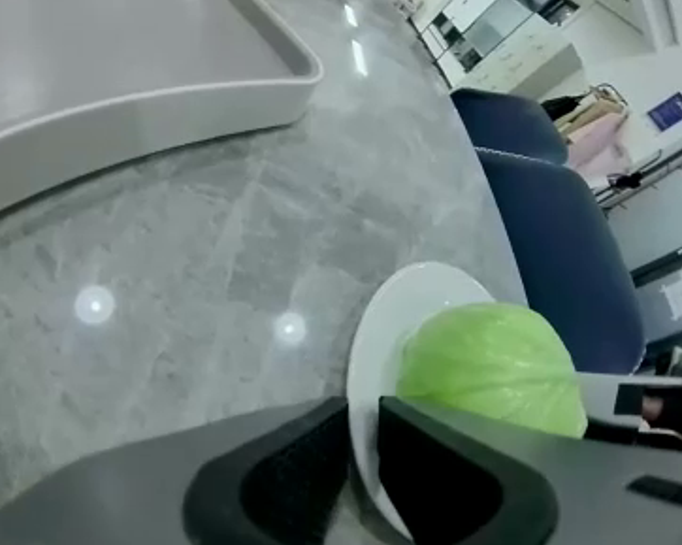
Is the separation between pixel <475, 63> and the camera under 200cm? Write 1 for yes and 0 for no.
0

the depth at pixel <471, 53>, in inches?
145.0in

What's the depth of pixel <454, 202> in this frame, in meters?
0.231m

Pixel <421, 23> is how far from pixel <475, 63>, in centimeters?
220.7cm

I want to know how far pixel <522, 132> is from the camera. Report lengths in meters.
0.567m

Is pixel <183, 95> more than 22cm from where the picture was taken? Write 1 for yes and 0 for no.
0

